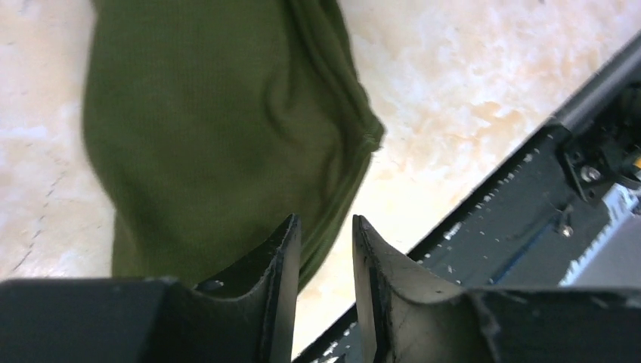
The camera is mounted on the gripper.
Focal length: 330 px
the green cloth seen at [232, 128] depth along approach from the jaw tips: 5.6cm
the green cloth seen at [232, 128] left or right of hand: left
